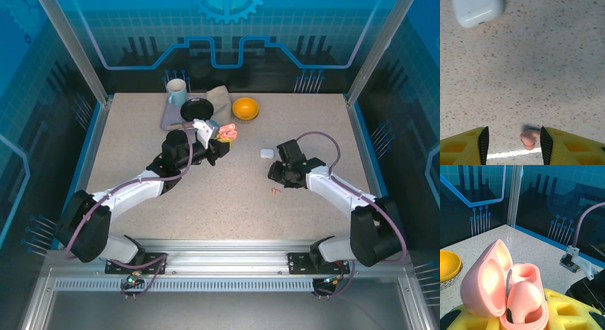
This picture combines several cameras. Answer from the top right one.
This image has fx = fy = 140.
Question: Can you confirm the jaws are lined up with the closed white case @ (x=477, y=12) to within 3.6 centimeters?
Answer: no

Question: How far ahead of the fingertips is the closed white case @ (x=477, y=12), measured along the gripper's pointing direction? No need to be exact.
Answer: The closed white case @ (x=477, y=12): 4 inches.

